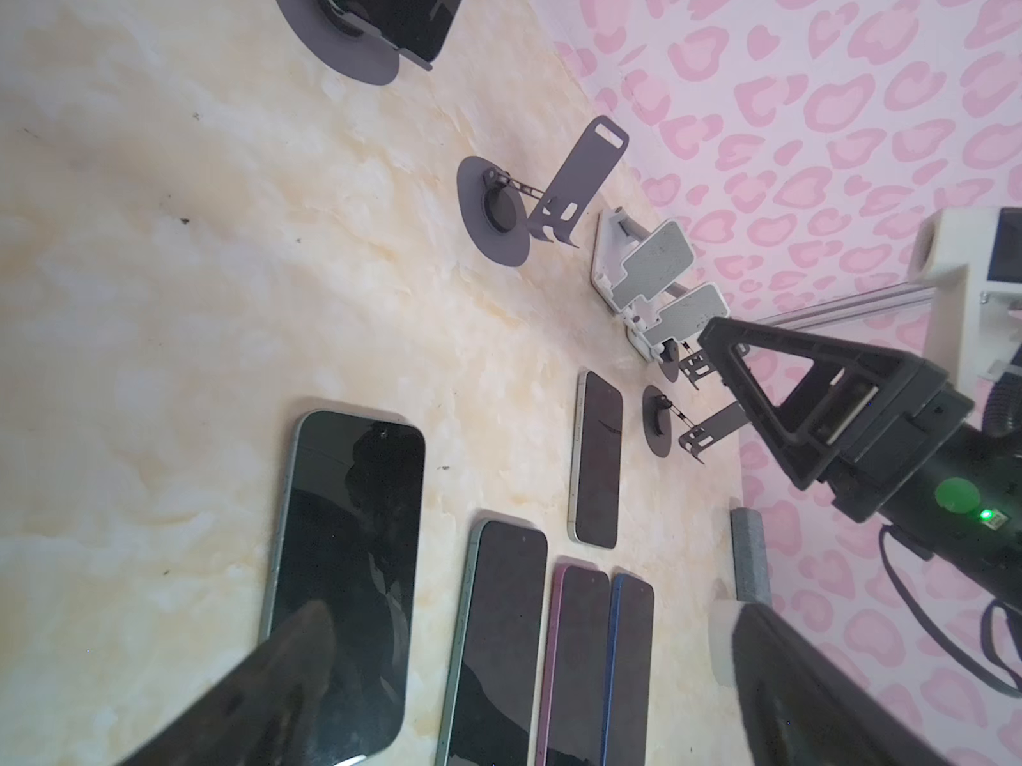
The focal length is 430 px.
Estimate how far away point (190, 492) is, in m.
0.169
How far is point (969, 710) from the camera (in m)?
0.564
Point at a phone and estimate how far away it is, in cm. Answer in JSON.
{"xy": [349, 519], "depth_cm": 20.9}
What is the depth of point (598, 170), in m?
0.309
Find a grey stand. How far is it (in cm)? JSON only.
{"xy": [357, 53], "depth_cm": 26.7}
